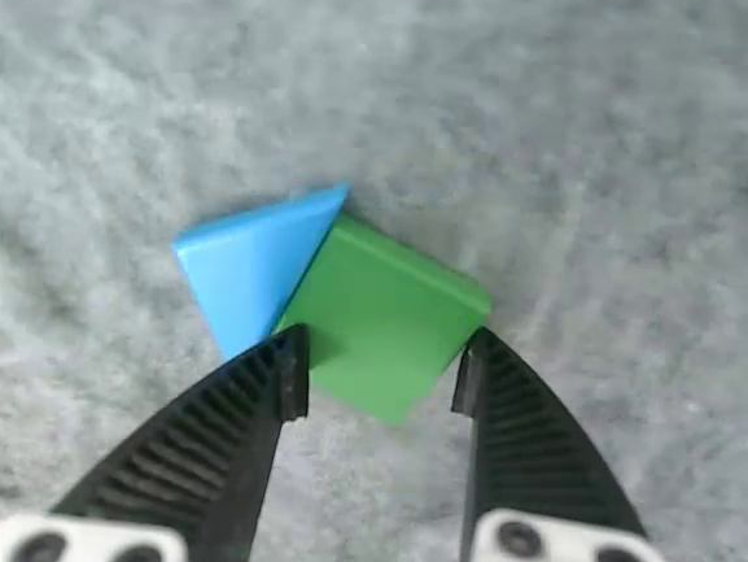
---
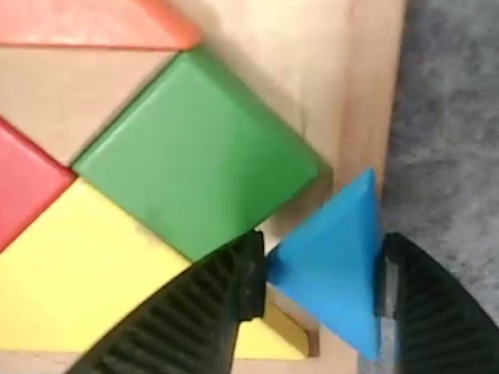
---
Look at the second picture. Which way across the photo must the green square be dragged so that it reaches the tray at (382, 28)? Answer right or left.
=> right
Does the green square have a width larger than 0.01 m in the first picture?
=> yes
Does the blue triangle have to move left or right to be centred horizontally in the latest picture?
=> left
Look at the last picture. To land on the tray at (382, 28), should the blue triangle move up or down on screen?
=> up
